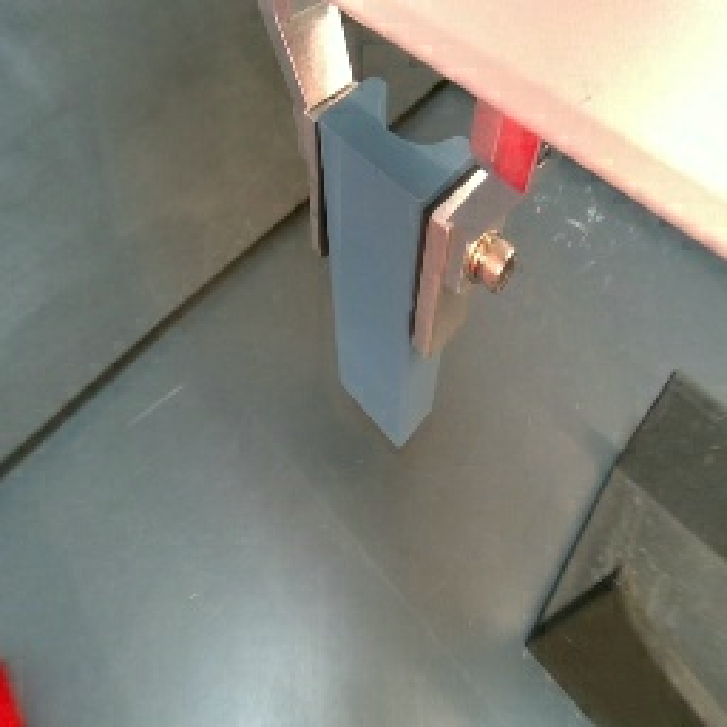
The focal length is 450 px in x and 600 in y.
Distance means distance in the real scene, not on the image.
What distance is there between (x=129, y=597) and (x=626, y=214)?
32.4 cm

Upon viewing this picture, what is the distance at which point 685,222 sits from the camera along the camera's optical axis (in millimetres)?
63

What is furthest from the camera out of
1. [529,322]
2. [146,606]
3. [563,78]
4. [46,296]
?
[529,322]

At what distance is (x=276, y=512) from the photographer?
0.202m

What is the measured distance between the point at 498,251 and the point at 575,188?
0.226 metres

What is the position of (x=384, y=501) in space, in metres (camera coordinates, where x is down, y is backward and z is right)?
(0.047, -0.205, 0.014)

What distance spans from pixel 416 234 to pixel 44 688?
7.54 inches

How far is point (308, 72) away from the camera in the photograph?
124 mm

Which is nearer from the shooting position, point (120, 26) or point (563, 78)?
point (563, 78)

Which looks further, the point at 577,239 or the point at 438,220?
the point at 577,239

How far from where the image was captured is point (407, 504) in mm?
204

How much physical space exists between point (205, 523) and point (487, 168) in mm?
163

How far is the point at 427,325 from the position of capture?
13.2 centimetres

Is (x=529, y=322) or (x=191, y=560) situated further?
(x=529, y=322)

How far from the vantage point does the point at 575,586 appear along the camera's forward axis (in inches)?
7.18

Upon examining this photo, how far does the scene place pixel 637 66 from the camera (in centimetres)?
6.2

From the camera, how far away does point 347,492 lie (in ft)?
0.678

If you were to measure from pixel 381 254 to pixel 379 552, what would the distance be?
10.7 centimetres

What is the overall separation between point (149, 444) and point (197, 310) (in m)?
0.064

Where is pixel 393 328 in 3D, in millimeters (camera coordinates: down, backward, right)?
(-10, -147, 13)

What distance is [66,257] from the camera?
213mm

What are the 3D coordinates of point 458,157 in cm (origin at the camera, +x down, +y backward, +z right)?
(-4.2, -11.8, 2.7)

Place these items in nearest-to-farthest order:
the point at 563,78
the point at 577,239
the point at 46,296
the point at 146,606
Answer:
the point at 563,78, the point at 146,606, the point at 46,296, the point at 577,239
